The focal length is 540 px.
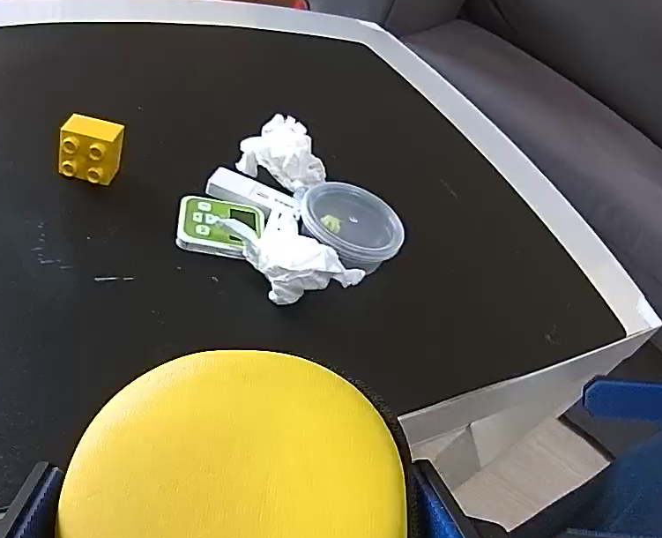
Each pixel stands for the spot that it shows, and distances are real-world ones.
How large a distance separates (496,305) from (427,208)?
3.56 inches

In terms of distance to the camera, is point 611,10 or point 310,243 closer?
point 310,243

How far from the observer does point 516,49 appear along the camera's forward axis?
42.17 inches

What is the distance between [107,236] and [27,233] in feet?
0.138

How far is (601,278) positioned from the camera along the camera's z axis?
0.434m

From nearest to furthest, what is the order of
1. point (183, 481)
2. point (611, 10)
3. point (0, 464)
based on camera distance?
1. point (183, 481)
2. point (0, 464)
3. point (611, 10)

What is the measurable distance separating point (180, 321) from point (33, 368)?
71 mm

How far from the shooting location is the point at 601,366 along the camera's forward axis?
380 mm

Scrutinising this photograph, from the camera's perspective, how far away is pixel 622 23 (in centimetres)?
96.2

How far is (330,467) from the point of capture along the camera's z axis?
94 mm

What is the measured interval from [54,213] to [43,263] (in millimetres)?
38

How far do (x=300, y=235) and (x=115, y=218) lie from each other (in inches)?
3.90

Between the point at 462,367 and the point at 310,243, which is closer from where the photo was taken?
the point at 310,243

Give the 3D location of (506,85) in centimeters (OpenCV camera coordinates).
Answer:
(27.6, -28.3, 77.6)

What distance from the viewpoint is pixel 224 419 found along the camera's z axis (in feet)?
0.327

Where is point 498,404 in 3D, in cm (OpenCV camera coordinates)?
(10.2, 7.7, 30.7)

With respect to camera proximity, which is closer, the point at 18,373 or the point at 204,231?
the point at 18,373

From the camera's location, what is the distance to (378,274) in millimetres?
316

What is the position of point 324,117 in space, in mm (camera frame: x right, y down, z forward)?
(-2, -125, 437)

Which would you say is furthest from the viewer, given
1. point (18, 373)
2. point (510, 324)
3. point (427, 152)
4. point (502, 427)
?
point (502, 427)

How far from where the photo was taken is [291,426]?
0.100 m

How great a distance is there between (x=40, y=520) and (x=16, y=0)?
57.5 cm

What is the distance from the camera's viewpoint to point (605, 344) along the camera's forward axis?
36.5 centimetres
